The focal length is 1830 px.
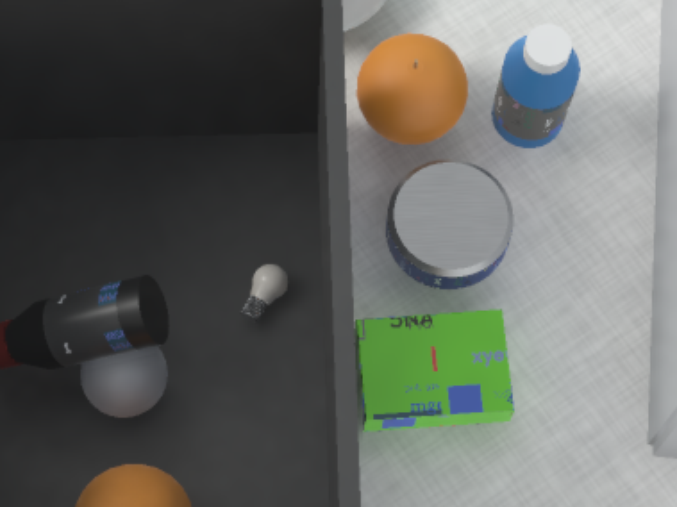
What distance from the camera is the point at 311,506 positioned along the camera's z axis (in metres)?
1.196

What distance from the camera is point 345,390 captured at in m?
0.999

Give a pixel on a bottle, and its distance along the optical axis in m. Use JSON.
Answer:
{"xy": [83, 325], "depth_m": 1.136}

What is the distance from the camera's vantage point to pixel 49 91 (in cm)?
120.4

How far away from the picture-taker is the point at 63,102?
4.005ft

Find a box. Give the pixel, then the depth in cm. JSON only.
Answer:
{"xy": [433, 370], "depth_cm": 120.2}

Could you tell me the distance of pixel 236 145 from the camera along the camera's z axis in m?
1.280
